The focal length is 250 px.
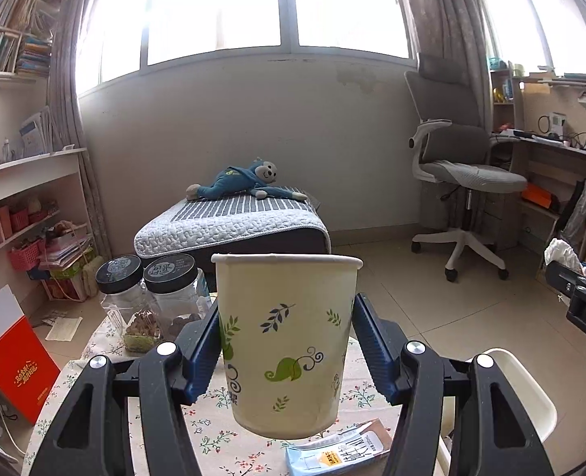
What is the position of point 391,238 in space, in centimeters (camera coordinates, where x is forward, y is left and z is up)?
(140.1, -58.1, -0.2)

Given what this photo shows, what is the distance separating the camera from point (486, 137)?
1000mm

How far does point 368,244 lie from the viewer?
1366 millimetres

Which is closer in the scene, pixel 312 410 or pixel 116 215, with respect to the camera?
pixel 312 410

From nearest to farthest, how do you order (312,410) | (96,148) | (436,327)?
(312,410) < (436,327) < (96,148)

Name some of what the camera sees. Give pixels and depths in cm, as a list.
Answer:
- grey daybed (232,225): 64.9 cm
- cream paper cup (287,342): 7.9 cm
- floral tablecloth (216,436): 23.8 cm

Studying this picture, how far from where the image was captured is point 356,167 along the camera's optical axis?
4.095 ft

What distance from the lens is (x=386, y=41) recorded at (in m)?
1.034

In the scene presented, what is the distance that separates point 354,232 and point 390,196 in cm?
29.3

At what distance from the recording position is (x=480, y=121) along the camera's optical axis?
1.024 metres

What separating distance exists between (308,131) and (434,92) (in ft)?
2.393

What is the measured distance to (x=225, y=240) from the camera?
2.058 ft

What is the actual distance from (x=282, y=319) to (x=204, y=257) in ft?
2.000

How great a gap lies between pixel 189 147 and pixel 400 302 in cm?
116.6

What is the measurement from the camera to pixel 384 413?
25.7 cm

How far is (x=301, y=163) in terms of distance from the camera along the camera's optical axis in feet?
3.949

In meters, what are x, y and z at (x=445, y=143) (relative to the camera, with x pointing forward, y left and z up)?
(1.005, -0.757, 0.468)
